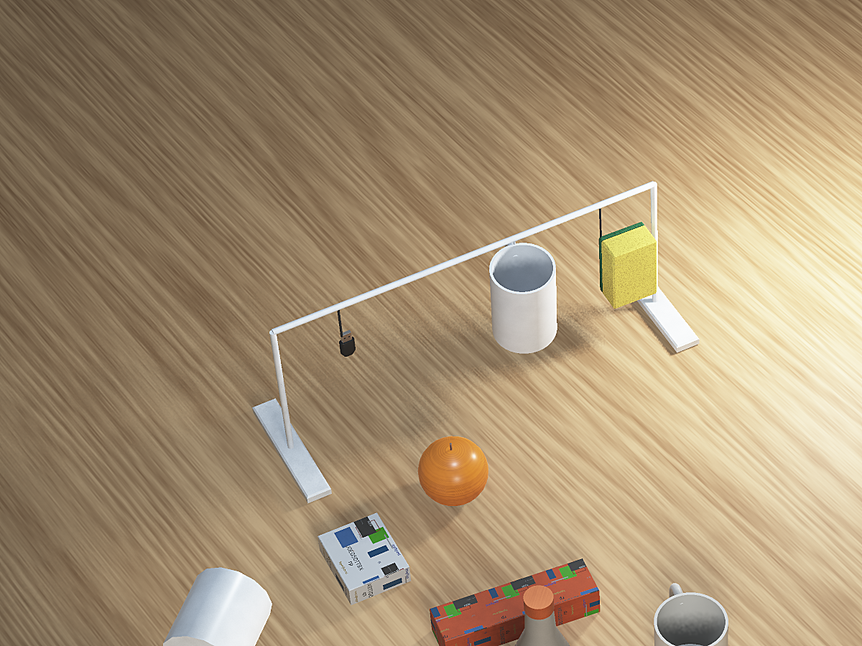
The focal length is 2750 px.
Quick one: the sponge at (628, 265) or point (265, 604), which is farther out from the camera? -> sponge at (628, 265)
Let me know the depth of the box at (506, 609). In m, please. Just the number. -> 2.96
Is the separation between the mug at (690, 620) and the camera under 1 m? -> No
